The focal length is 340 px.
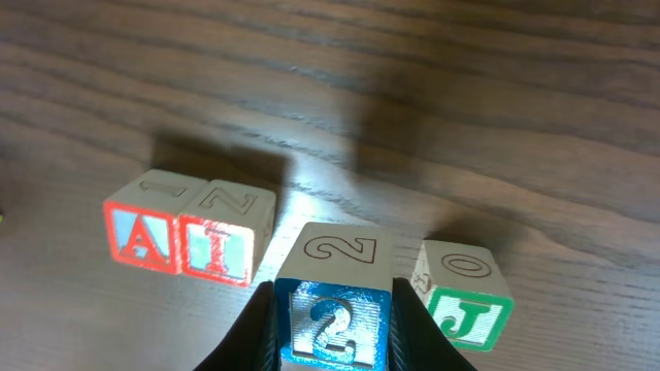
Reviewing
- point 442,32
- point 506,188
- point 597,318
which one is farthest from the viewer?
point 597,318

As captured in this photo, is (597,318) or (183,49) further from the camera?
(597,318)

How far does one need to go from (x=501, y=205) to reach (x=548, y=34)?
0.07 meters

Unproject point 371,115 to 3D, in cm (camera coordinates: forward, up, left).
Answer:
(12.8, 2.6, -1.7)

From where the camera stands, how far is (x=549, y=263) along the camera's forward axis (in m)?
0.15

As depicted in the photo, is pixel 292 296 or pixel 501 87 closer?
pixel 292 296

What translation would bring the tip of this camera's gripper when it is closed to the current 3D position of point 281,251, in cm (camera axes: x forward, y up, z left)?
(6.8, 0.2, 2.2)

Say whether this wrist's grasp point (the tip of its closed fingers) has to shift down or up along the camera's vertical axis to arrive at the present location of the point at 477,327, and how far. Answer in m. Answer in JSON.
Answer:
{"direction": "down", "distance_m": 0.020}

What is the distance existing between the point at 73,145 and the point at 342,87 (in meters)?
0.13

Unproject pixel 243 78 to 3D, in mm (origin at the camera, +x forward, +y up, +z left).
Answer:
(128, 40, 32)

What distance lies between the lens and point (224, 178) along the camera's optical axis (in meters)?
0.15

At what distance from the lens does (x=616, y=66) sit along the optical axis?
11.0cm

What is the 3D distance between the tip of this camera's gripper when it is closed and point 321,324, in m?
0.01

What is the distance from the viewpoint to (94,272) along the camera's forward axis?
0.19m

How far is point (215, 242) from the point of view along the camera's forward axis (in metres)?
0.13

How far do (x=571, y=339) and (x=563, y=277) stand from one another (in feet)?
0.13

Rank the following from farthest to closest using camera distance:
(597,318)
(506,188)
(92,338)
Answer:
(92,338), (597,318), (506,188)

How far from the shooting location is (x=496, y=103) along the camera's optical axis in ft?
0.39

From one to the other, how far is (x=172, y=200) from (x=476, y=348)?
0.441 ft

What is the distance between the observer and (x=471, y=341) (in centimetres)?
13.1

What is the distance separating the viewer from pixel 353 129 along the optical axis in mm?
131

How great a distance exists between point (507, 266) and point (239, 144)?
130mm

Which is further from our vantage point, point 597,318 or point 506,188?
point 597,318

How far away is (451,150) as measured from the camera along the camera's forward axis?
0.427 ft

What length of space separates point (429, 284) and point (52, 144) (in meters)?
0.18

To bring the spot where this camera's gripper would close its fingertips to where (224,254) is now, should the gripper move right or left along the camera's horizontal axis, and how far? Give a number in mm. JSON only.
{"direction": "left", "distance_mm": 39}

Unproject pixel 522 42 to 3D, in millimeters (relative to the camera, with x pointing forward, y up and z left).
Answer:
(111, 47, -65)
